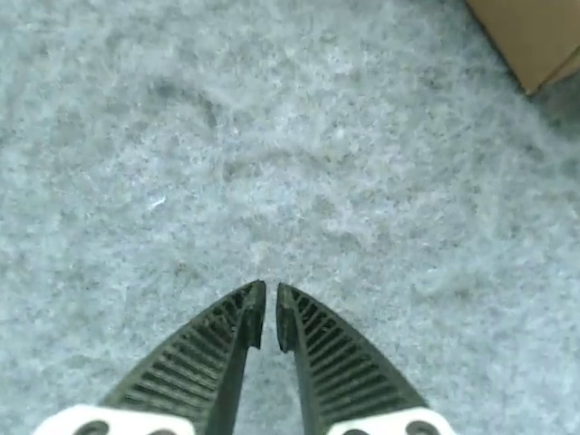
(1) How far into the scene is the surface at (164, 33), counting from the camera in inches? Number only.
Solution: 6.2
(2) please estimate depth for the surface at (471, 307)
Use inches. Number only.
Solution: 5.2
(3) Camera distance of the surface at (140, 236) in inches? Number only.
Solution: 5.8
